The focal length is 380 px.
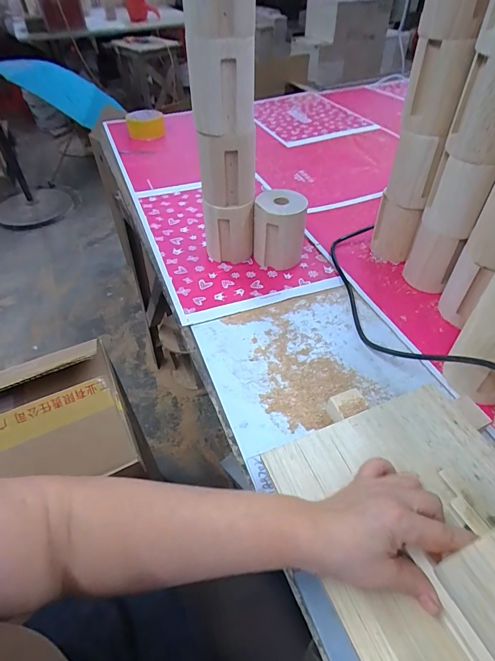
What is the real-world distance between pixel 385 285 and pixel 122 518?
491mm

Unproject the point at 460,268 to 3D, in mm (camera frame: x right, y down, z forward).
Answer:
(287, -83, 510)

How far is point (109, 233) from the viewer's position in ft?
6.593

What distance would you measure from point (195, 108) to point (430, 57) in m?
0.306

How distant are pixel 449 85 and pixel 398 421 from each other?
40.3cm

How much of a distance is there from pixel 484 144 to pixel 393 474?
375 millimetres

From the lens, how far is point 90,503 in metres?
0.259

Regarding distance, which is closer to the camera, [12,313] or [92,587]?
[92,587]

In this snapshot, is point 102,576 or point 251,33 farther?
point 251,33

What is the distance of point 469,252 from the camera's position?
1.601 feet

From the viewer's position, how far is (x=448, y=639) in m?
0.260

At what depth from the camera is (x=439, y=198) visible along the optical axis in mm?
505

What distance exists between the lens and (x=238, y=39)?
440mm

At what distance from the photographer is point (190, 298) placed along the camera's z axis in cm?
56.4

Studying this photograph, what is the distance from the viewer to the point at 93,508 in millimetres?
257

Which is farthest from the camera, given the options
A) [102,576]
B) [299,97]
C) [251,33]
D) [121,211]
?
[299,97]

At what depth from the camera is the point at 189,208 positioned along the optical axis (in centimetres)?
76.8

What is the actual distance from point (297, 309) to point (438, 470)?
0.918ft

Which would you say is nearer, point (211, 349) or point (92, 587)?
point (92, 587)

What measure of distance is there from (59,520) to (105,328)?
4.368ft

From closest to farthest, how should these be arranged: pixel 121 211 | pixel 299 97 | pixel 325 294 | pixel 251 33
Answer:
pixel 251 33, pixel 325 294, pixel 121 211, pixel 299 97

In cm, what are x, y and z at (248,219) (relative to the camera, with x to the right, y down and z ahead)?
(0.1, -17.0, 58.2)

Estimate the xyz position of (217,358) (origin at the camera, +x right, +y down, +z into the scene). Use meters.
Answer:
(-0.038, 0.036, 0.487)
